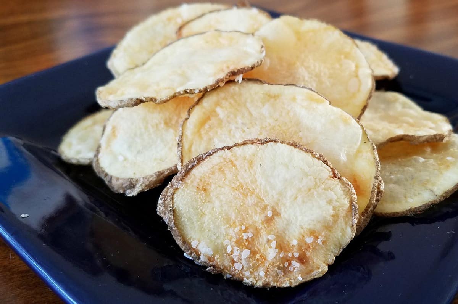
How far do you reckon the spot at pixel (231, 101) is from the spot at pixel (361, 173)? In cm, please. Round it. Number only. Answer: 4
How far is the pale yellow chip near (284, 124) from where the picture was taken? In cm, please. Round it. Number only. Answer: 17
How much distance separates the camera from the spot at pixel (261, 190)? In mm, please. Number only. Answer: 158
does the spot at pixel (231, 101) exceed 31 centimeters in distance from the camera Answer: No
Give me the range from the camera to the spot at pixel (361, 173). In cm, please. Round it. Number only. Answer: 16
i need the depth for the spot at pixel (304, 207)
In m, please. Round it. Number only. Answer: 0.16
